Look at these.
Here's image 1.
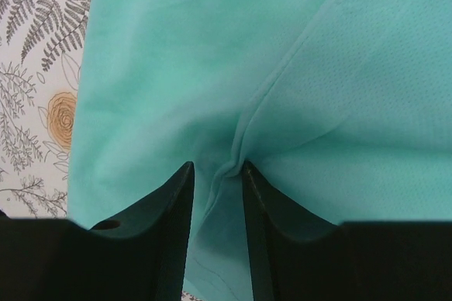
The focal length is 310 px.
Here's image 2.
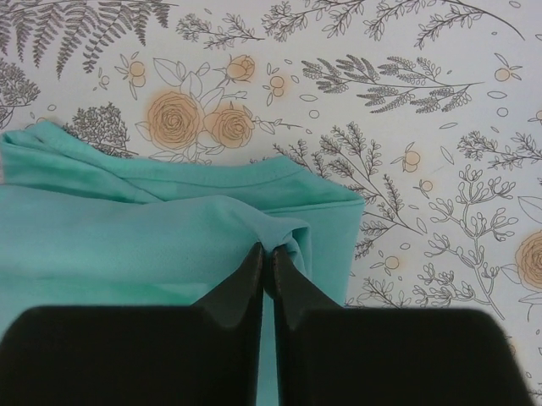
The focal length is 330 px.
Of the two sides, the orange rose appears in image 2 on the left.
